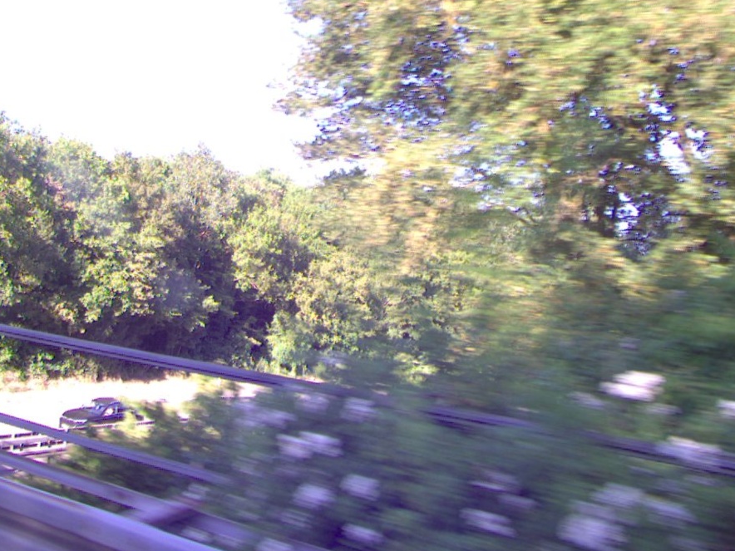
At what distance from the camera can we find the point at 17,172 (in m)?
48.5

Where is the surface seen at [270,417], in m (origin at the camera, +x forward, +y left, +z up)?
(3.31, 0.40, -0.56)

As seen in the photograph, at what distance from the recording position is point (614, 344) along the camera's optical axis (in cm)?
654

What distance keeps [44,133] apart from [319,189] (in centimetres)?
5505

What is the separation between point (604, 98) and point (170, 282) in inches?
2230

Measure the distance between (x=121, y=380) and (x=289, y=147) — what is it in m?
43.6

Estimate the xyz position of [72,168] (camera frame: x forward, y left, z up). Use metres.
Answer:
(52.67, 19.53, 6.87)

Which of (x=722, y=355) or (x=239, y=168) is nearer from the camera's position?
(x=722, y=355)

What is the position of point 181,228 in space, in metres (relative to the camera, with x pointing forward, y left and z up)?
(65.67, 15.22, 3.69)

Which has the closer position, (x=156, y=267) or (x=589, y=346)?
(x=589, y=346)

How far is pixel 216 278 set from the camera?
69716 millimetres

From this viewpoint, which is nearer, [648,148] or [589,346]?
[589,346]

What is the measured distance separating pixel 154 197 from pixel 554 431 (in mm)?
57927

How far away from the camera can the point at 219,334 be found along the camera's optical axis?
227 ft

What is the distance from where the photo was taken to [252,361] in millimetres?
66140

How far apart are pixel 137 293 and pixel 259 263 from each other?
16.6 m

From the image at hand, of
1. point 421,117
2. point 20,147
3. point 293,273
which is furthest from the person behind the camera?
point 293,273

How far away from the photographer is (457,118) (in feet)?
9.55

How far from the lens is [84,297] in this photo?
169 feet

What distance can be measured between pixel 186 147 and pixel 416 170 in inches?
2516

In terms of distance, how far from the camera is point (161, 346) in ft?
204

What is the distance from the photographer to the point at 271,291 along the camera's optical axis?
7033 cm

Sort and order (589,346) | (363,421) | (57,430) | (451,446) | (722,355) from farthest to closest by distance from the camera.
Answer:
1. (57,430)
2. (589,346)
3. (722,355)
4. (451,446)
5. (363,421)
